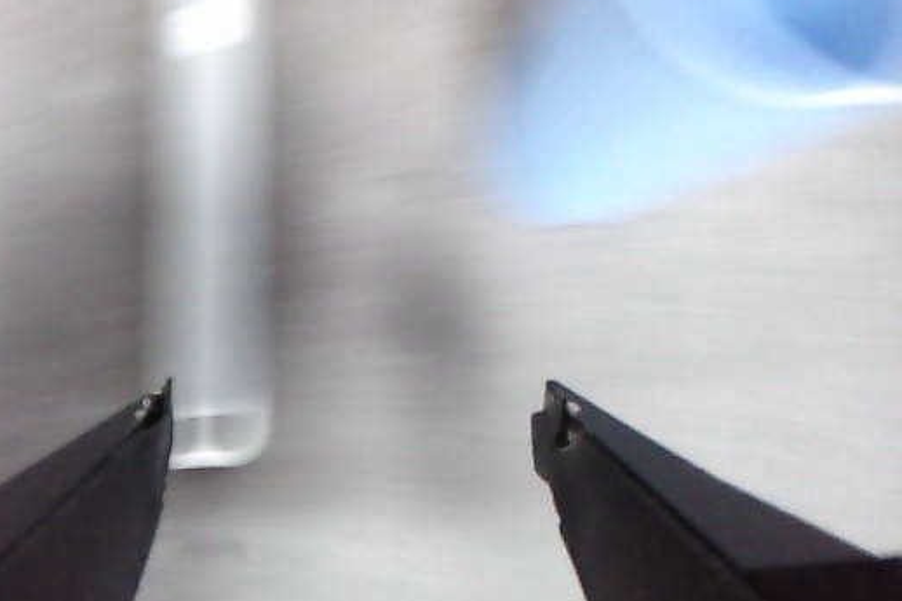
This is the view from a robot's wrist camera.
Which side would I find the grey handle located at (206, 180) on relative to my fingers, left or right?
left

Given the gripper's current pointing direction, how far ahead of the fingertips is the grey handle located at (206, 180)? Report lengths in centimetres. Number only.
11.7

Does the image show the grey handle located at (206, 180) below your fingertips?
no

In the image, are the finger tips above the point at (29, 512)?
yes

